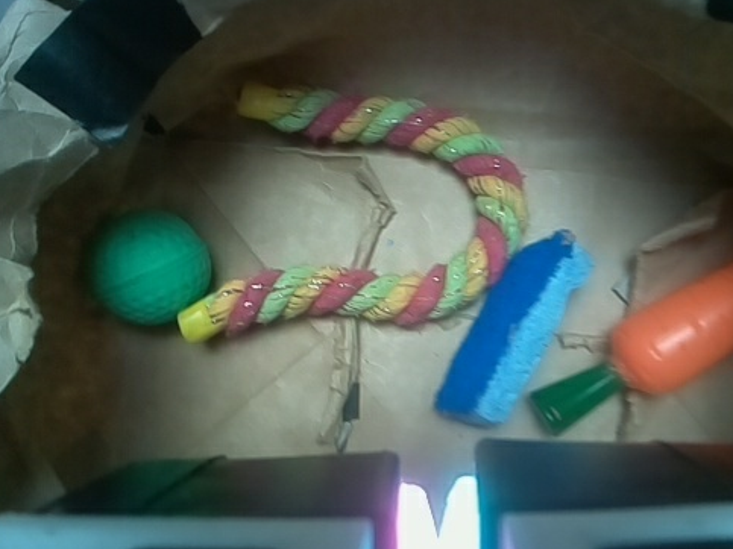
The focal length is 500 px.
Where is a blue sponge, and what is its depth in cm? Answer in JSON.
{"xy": [501, 351], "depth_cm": 16.9}
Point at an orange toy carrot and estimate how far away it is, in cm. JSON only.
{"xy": [666, 343], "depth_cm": 16.6}
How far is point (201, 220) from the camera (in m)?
0.197
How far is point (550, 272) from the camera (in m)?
0.168
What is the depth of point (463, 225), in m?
0.197
